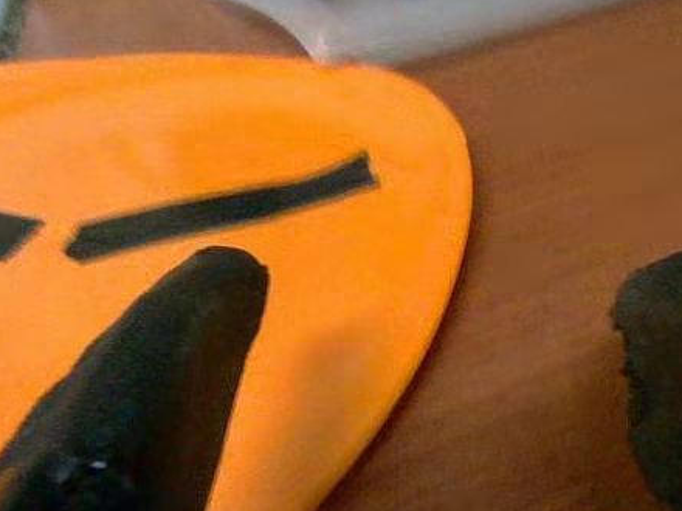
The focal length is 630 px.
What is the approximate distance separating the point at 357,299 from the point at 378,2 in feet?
0.48

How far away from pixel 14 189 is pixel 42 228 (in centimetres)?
2.6

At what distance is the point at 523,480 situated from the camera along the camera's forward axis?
0.415 feet

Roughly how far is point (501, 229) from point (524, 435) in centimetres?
6.0

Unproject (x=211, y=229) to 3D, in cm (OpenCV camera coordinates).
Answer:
(-3.8, -0.8, 18.9)

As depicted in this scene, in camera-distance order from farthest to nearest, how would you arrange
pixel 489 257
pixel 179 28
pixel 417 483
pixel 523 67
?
pixel 179 28 > pixel 523 67 > pixel 489 257 > pixel 417 483

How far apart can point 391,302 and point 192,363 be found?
86 mm

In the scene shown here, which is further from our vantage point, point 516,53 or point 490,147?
point 516,53

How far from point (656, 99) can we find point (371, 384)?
0.454 feet

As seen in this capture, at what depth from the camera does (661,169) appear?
174mm

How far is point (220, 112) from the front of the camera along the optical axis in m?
0.22

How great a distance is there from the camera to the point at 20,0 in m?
0.38

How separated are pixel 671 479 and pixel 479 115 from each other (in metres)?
0.15

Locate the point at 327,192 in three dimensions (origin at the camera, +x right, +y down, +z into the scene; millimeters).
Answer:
(-4, -19, 189)

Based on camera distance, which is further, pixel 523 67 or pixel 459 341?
pixel 523 67

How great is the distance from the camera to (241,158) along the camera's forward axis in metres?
0.21

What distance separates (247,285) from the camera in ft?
0.32

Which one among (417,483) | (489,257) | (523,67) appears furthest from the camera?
(523,67)

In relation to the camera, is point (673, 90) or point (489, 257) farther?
point (673, 90)

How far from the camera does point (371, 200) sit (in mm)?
182

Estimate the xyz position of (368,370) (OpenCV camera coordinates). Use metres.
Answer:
(0.006, 0.026, 0.145)

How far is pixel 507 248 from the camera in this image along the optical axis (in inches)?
6.52

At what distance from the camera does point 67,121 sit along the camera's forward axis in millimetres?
233
